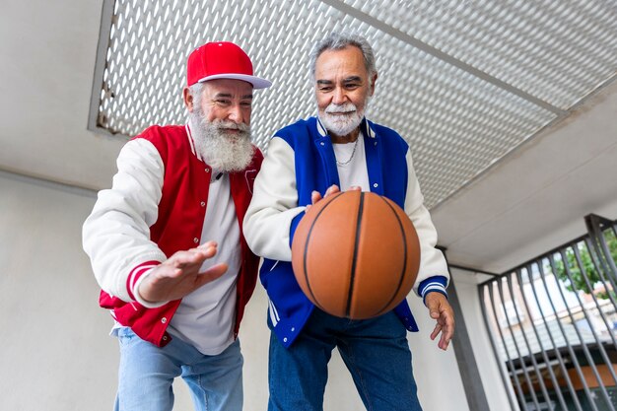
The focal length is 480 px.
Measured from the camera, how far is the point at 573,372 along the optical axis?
220 inches

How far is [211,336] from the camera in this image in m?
1.44

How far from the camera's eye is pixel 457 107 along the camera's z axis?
2531mm

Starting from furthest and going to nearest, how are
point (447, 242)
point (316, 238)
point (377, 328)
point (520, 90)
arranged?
point (447, 242) > point (520, 90) > point (377, 328) > point (316, 238)

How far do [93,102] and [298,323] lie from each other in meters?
1.64

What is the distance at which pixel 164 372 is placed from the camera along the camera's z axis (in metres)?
1.33

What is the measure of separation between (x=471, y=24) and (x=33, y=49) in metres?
1.87

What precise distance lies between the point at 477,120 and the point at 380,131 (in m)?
1.20

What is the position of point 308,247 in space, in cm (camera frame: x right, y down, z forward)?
(0, 9, 106)

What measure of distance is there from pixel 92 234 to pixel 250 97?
0.74 m

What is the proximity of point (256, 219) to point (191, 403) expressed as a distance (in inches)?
70.2

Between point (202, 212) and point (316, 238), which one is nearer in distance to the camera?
point (316, 238)

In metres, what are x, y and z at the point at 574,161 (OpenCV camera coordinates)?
(1.67, -0.28, 2.99)

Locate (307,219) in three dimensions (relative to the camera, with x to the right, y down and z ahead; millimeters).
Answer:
(-3, 32, 1115)

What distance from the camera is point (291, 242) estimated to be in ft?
3.96

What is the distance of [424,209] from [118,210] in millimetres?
996

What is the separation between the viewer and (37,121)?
2.36m

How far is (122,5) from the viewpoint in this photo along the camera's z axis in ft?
6.15

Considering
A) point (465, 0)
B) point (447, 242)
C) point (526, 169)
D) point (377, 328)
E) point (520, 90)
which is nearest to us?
point (377, 328)

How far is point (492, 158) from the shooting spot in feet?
9.61

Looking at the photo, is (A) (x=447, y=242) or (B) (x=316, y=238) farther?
(A) (x=447, y=242)

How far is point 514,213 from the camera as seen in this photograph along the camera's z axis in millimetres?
3432

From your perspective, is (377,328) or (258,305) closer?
(377,328)
